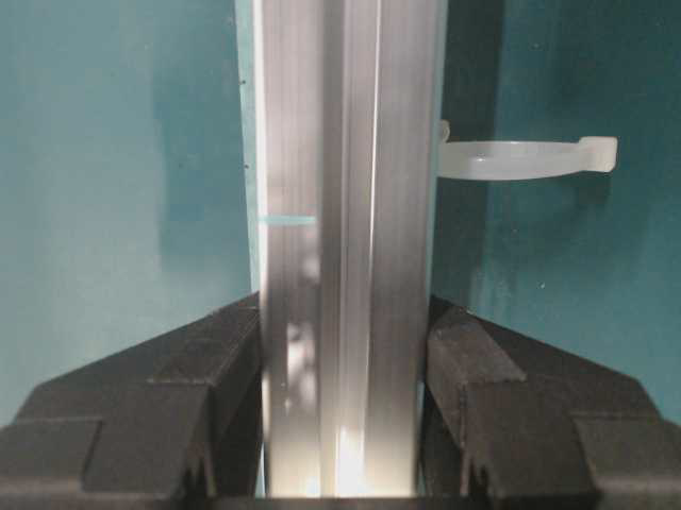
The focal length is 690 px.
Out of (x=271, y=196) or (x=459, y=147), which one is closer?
(x=271, y=196)

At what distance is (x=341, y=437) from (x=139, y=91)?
95mm

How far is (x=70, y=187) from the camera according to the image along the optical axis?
0.554ft

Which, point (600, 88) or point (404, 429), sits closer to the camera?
point (404, 429)

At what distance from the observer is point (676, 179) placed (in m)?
0.173

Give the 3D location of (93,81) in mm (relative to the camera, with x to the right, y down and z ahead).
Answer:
(-56, -43, 160)

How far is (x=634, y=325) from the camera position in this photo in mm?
187

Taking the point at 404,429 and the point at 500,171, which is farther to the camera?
the point at 500,171

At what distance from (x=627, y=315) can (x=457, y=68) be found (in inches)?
3.21

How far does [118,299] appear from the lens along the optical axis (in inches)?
7.06

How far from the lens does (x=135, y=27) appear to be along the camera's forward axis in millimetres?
157

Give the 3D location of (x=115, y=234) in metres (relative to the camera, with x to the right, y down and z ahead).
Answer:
(-0.055, -0.008, 0.173)

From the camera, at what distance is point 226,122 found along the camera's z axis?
165mm

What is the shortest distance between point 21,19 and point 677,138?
157mm

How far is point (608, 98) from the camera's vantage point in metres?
0.166

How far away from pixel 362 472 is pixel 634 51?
116mm

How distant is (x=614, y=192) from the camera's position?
17.4 centimetres

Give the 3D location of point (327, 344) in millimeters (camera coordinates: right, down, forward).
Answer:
(-1, 13, 115)

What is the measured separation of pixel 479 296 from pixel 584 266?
1.12 inches

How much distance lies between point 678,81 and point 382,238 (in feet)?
0.328

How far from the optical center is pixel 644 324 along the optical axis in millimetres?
187
